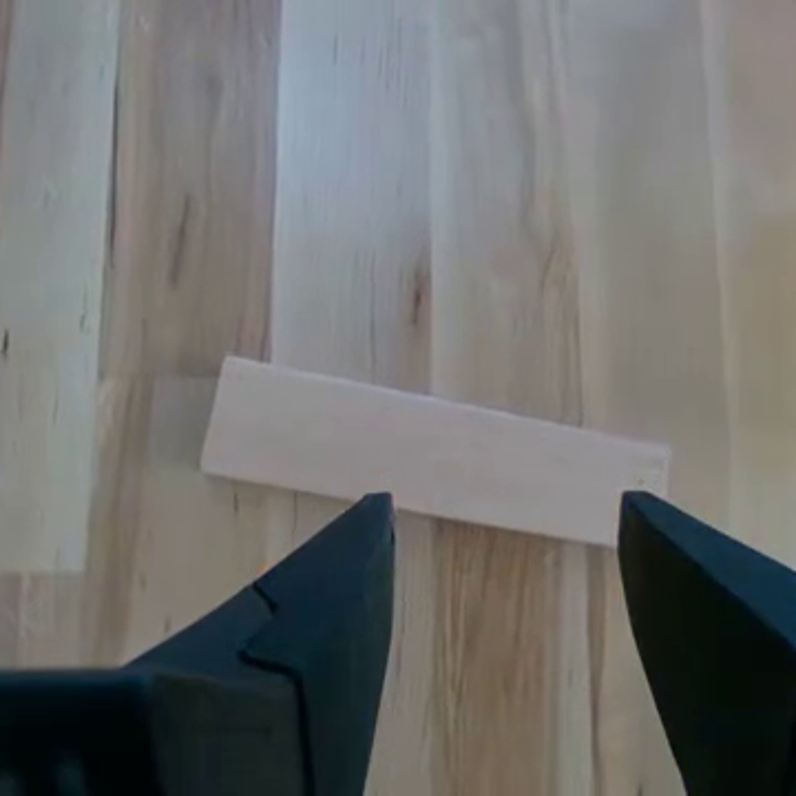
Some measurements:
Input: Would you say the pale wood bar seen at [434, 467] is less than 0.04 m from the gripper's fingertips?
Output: nope
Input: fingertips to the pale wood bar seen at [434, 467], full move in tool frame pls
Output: left: 0.013 m; down: 0.027 m; forward: 0.075 m
